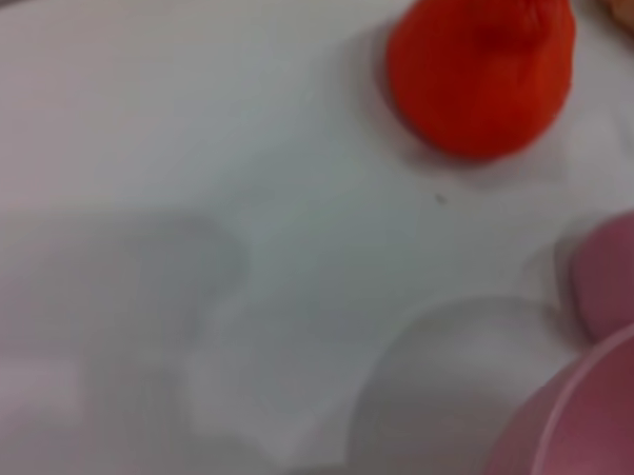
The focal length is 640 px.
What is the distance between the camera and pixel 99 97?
24.2cm

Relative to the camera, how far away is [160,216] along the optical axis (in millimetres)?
229

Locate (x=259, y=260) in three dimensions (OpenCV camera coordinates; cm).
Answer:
(-2.1, 0.8, 23.0)

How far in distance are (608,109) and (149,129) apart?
0.21 m

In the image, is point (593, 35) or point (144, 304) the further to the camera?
point (593, 35)

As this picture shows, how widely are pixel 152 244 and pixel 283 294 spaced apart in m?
0.05

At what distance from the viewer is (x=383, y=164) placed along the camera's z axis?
0.852 ft

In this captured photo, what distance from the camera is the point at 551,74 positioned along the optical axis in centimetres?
25.5

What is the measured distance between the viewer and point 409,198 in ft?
0.84

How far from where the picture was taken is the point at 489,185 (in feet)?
0.88

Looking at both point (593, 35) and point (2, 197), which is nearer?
point (2, 197)

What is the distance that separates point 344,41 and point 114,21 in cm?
9.6

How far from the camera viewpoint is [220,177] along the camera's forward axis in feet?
0.79

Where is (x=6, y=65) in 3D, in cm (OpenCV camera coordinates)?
(-11.5, -6.4, 23.9)

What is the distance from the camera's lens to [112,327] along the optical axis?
0.688ft

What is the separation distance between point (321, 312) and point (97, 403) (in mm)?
79

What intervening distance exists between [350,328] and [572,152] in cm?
13.5

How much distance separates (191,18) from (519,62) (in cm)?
13.3

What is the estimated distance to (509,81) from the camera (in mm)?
248

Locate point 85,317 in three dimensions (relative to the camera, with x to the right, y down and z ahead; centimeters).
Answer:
(-7.5, 2.6, 20.9)
